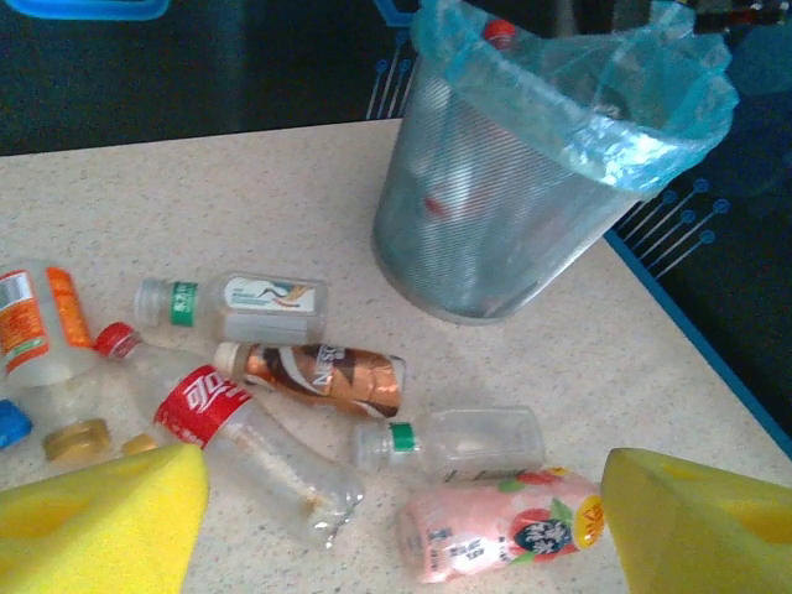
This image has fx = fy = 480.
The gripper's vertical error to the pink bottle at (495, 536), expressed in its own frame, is 259 millimeters down.
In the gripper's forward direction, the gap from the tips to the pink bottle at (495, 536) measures 178 millimeters.
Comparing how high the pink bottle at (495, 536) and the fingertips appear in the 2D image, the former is lower.
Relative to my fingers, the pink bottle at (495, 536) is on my right.
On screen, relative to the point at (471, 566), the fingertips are higher.
